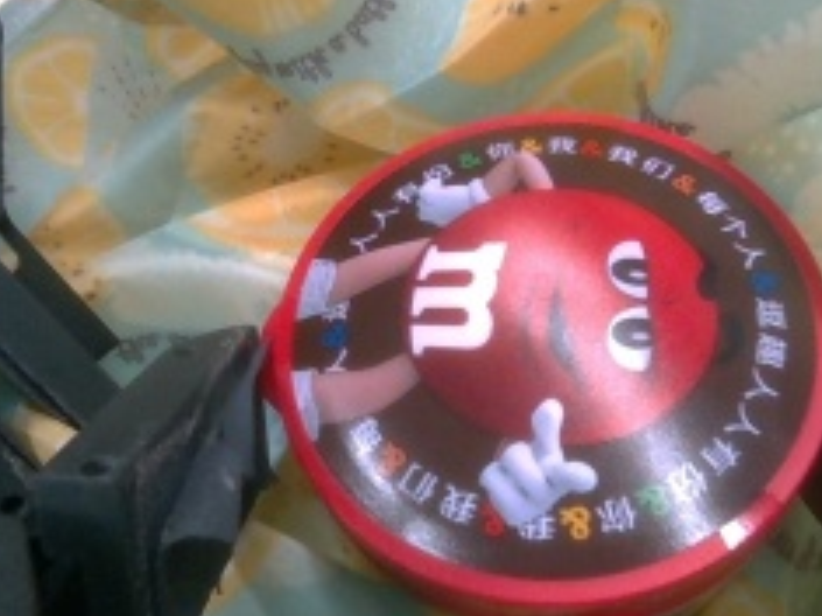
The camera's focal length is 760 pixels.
Please work out how wide the candy tub at <554, 362> is.
A. 3.7 centimetres B. 5.5 centimetres C. 12.7 centimetres D. 8.4 centimetres
B
